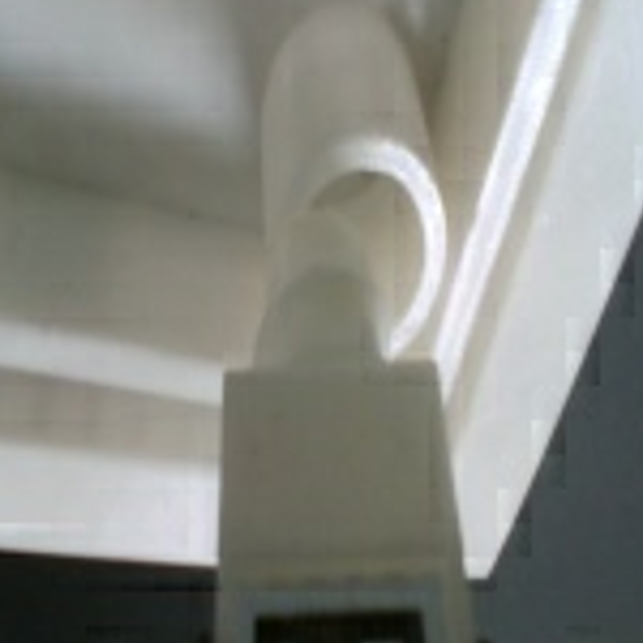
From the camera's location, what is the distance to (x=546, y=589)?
0.224m

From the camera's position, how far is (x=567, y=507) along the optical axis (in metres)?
0.208

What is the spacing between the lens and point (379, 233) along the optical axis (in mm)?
136

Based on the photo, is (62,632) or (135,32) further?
(62,632)

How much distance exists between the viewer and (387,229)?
0.136 m

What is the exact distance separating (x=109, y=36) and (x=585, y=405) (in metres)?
0.137

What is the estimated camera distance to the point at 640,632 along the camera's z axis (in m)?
0.240

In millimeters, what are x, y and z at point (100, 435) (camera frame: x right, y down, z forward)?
(-45, 13, 136)

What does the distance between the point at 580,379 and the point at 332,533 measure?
0.423 ft

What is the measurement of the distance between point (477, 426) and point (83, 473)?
0.083 metres

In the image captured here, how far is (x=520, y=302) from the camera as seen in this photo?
13.3 centimetres

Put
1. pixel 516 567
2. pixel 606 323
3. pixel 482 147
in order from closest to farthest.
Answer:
pixel 482 147, pixel 606 323, pixel 516 567

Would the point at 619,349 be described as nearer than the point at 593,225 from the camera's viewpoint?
No

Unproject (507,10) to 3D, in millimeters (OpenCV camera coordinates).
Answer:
(32, -30, 117)

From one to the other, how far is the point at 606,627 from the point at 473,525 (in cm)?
10.3

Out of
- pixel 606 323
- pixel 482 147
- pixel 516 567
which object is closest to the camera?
pixel 482 147

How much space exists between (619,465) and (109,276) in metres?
0.150

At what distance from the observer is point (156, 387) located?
0.429 ft

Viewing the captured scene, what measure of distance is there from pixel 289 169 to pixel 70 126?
0.159ft

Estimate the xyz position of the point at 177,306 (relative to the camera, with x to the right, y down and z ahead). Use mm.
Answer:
(-28, -2, 133)

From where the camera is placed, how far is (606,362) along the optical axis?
18.5 centimetres

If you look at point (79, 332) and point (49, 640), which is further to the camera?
point (49, 640)

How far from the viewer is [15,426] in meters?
0.133
